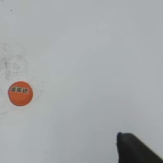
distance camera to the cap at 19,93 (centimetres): 36.5
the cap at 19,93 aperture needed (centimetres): 3.0
